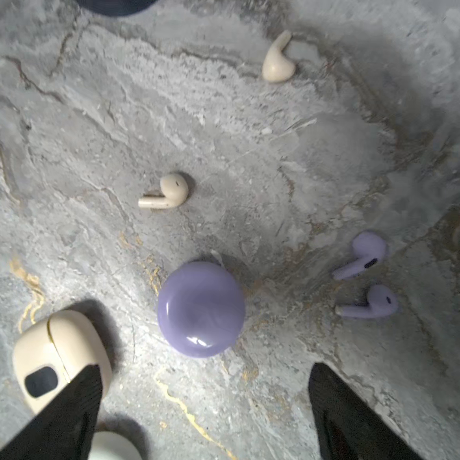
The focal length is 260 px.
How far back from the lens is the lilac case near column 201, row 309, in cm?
14.7 centimetres
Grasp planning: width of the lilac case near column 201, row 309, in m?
0.050 metres
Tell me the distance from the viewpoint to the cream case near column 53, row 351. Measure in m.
0.139 metres
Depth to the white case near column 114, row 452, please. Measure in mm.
147 millimetres
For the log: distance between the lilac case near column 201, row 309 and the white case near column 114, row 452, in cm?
8.9 centimetres
